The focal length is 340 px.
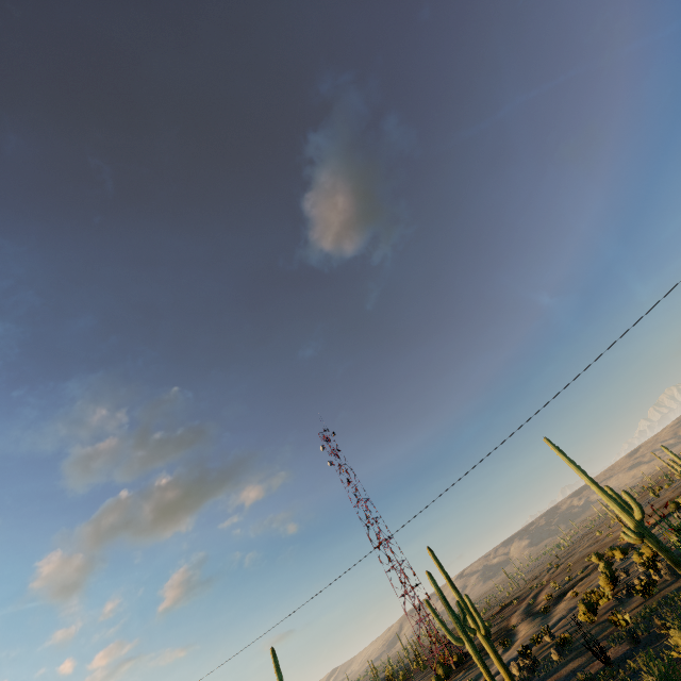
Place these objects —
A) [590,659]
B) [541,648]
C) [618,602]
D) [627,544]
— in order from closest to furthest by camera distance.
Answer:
1. [590,659]
2. [618,602]
3. [541,648]
4. [627,544]

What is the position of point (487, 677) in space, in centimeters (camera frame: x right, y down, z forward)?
(933, 2133, 2156)

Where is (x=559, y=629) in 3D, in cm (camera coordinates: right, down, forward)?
(2292, 3028, 3569)

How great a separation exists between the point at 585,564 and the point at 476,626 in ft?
258

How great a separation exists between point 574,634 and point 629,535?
15673 millimetres

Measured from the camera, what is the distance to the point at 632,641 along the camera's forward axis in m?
18.7

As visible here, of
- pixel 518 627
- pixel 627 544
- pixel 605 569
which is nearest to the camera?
pixel 605 569

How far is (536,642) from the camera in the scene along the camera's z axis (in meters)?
34.9

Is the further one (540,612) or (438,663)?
(438,663)

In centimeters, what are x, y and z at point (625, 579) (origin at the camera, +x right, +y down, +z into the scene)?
(3242, 2721, 3878)

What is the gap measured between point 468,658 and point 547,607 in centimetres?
1901

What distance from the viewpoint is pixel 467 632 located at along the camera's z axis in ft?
76.1

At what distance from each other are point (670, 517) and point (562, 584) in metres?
27.7

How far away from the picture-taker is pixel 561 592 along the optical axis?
66188mm

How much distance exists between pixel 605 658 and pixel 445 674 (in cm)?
5254

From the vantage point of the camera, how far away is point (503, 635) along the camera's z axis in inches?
2450

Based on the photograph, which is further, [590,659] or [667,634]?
[590,659]

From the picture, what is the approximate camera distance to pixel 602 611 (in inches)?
1194

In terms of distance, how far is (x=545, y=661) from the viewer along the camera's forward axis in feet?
87.8

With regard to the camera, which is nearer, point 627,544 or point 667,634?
point 667,634

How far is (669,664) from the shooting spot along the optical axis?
10469 mm

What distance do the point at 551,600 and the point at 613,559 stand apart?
13.8 metres

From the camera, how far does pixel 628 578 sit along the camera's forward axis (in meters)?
37.8
